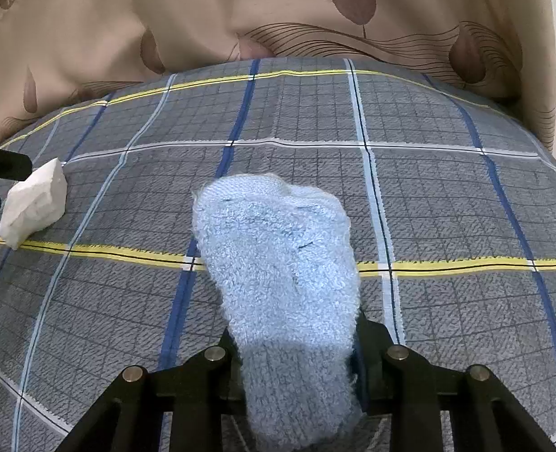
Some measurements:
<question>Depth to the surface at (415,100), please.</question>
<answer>approx. 22.2 centimetres</answer>
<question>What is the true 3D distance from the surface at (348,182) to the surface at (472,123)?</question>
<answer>approx. 15.1 centimetres</answer>
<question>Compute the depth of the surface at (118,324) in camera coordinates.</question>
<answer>approx. 12.5 centimetres</answer>
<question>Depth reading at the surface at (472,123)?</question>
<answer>approx. 20.0 centimetres</answer>
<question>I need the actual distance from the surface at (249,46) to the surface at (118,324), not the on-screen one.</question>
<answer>approx. 32.6 centimetres</answer>
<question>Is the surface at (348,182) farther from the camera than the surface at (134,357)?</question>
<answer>yes</answer>
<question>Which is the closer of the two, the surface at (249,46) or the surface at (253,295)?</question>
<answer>the surface at (253,295)</answer>
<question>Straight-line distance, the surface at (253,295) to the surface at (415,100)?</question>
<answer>approx. 23.9 centimetres</answer>
